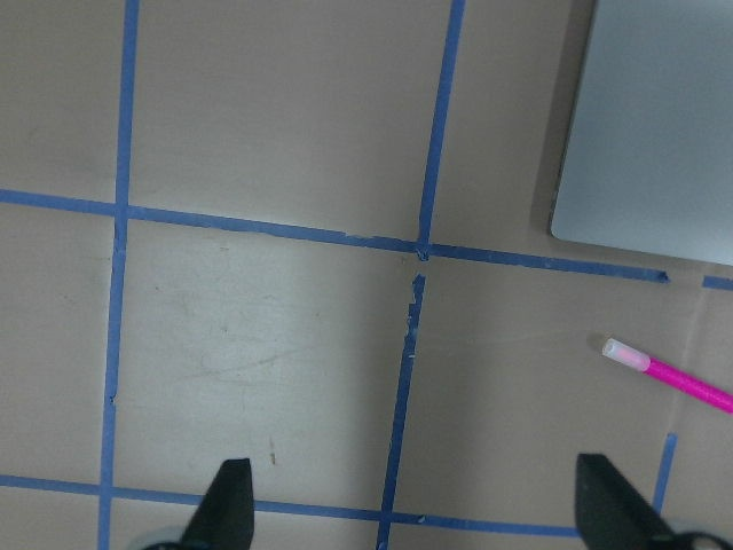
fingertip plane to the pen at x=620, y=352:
28.1 centimeters
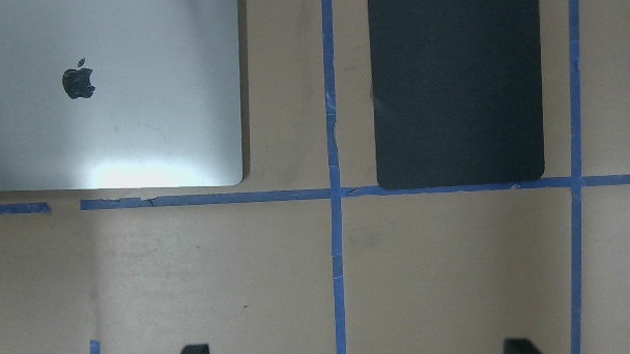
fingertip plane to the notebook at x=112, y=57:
31.3 centimeters
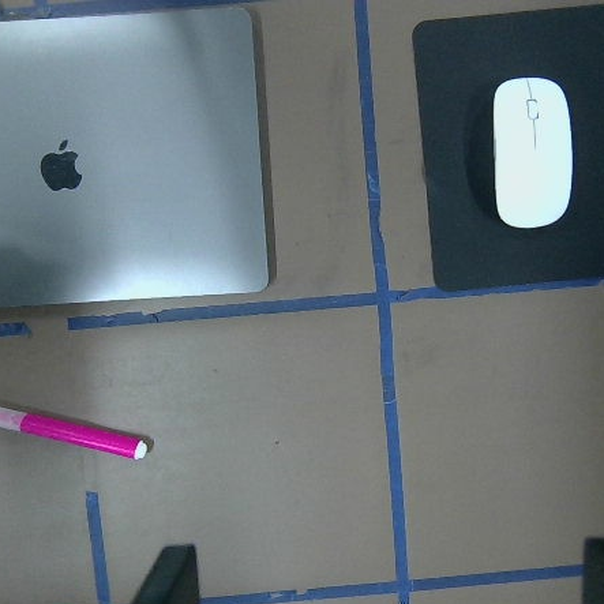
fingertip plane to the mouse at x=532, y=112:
33.5 centimeters
